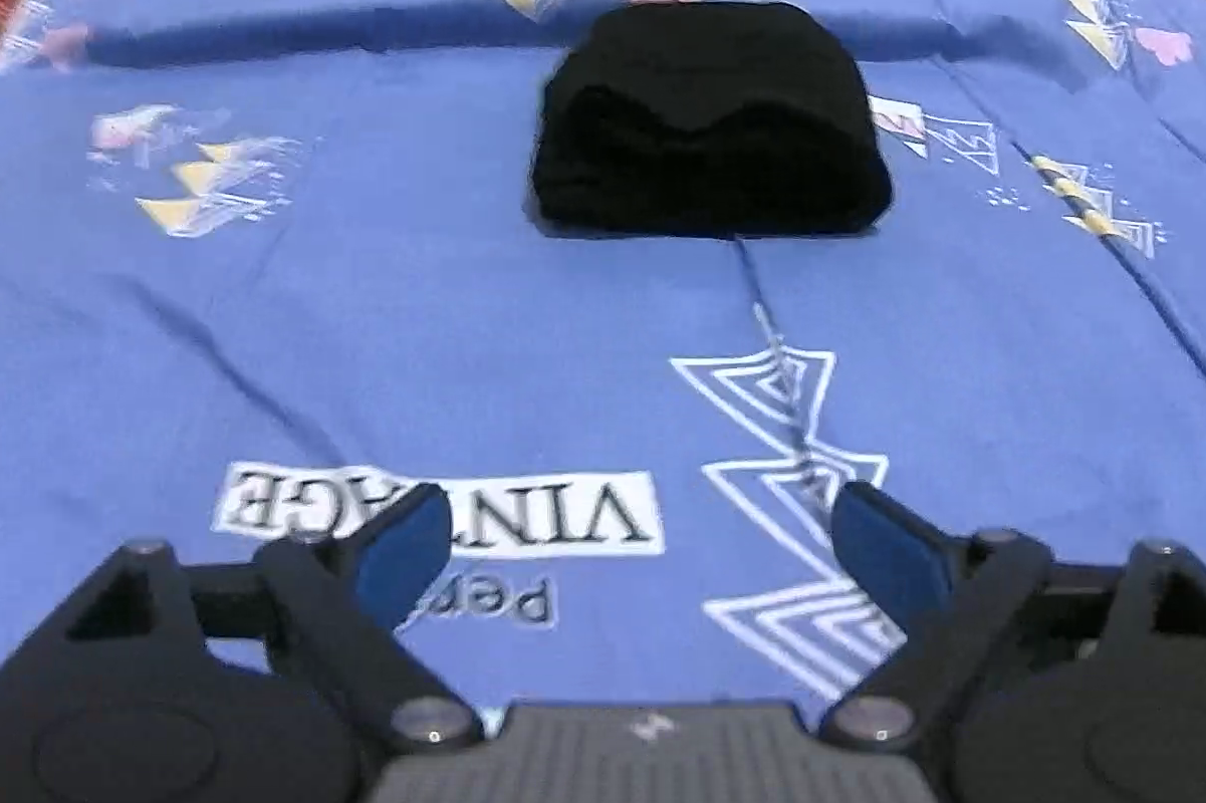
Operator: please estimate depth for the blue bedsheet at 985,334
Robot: Close to 36.9 centimeters.
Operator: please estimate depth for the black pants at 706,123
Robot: Close to 39.2 centimeters.
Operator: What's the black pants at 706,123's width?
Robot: Somewhere near 19.2 centimeters.
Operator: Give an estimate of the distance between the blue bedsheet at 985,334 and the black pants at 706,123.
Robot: It's about 18.6 centimeters.
